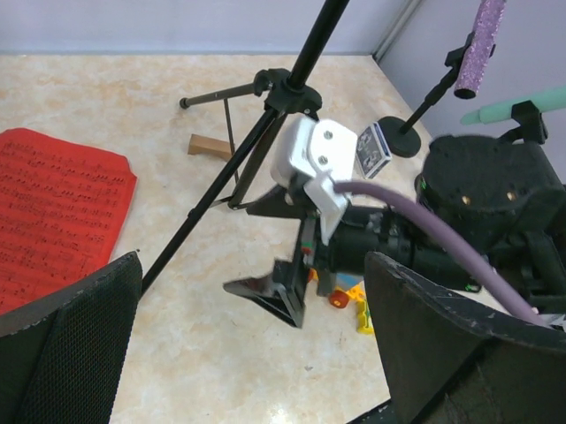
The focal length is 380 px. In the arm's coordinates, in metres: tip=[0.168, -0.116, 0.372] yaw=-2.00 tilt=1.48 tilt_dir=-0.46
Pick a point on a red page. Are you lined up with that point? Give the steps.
Red page: at (24, 234)
Where the gripper would land if lowered straight down: (156, 400)
Error right in the picture ≈ -0.192 m
Error up in the picture ≈ 0.180 m
Picture right, in the arm's axes = (cos(yaw), sin(yaw)) = (cos(-2.00), sin(-2.00)) = (-0.416, -0.909)
Picture up, in the arm's axes = (-sin(yaw), cos(yaw)) = (0.909, -0.416)
Move = error right × picture right + error up × picture up = -0.192 × (-0.416, -0.909) + 0.180 × (0.909, -0.416) = (0.243, 0.100) m
Target = tip + move = (0.168, -0.116) + (0.243, 0.100) = (0.411, -0.016) m
Distance to move = √(0.243² + 0.100²) = 0.263 m
Lined up (within 0.02 m)? 0.263 ≥ 0.02, so no
